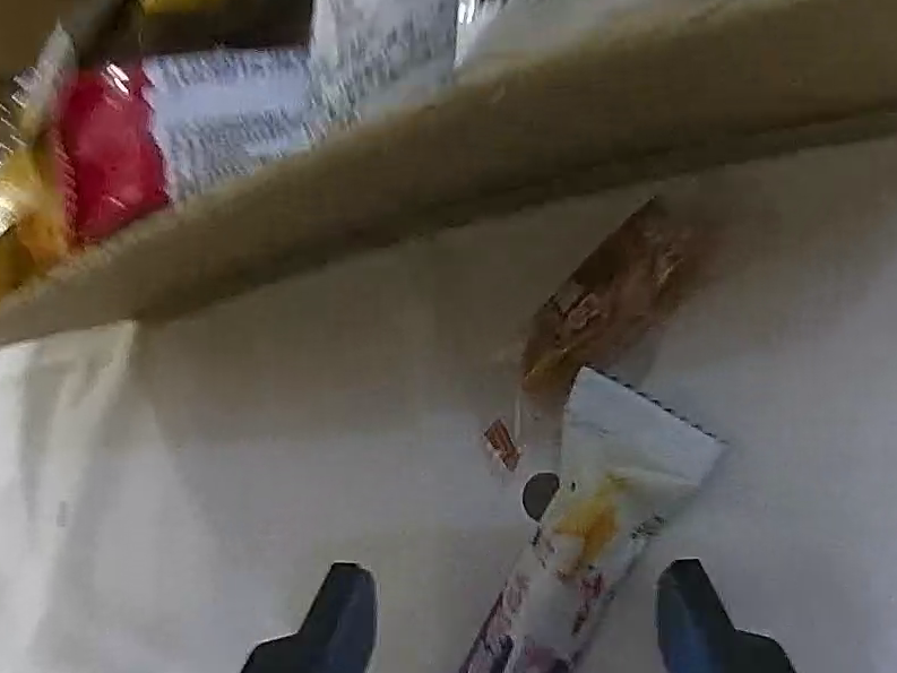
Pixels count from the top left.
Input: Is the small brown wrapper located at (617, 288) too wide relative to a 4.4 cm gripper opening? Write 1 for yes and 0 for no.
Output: 0
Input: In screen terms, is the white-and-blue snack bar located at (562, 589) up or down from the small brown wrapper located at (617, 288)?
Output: down
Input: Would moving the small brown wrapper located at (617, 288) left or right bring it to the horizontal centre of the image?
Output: left
